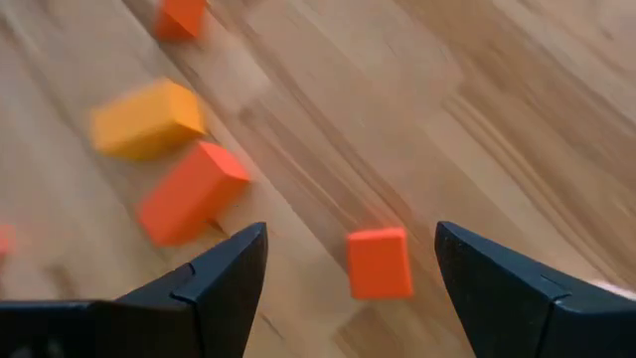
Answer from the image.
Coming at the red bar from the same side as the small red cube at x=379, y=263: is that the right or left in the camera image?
Right
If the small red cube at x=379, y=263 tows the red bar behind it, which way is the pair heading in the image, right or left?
Right
